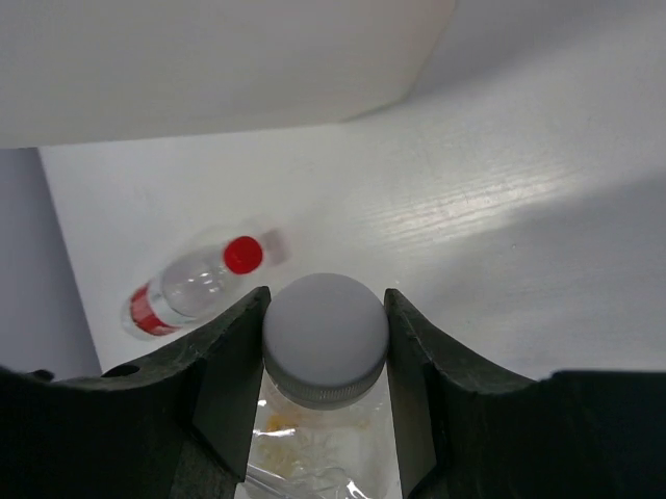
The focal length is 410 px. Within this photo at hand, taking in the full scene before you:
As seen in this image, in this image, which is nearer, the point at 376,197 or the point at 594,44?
the point at 594,44

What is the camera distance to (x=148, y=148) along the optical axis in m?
0.461

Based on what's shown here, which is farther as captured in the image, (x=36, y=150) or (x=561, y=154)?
(x=36, y=150)

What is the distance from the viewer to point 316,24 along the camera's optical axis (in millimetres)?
149

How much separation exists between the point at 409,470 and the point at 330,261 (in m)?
0.242

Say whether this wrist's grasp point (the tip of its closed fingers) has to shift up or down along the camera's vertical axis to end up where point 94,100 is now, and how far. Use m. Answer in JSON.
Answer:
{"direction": "up", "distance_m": 0.063}

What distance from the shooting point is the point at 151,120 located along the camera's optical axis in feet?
0.487

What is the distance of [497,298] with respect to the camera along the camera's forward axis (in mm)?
254

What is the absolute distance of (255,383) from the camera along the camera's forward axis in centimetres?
12.3

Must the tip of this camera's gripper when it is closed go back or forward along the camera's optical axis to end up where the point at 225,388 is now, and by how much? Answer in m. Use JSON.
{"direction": "back", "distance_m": 0.056}

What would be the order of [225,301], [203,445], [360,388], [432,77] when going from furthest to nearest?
[225,301] → [432,77] → [360,388] → [203,445]

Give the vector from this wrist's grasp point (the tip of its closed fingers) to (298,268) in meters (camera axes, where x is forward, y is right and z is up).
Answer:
(0.203, -0.032, 0.000)

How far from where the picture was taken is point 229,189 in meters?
0.388

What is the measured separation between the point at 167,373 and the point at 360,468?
1.120 ft

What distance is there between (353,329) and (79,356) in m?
0.731

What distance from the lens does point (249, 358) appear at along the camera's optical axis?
11.5cm

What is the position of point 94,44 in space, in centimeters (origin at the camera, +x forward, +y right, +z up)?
(10.1, -6.2, 5.1)

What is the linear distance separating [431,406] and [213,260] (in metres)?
0.325

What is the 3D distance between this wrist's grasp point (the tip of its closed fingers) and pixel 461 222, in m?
0.141

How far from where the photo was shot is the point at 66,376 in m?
0.666

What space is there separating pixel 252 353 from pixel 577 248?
7.43 inches

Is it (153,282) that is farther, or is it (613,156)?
(153,282)

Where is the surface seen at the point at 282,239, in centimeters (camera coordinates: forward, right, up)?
(35.8, -5.2, 0.6)

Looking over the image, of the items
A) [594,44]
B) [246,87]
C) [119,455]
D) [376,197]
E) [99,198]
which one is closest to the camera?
[119,455]

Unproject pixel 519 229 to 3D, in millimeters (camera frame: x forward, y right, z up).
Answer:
(239, 104, 10)

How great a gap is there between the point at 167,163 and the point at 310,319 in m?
0.377

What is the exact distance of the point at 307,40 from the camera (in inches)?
6.01
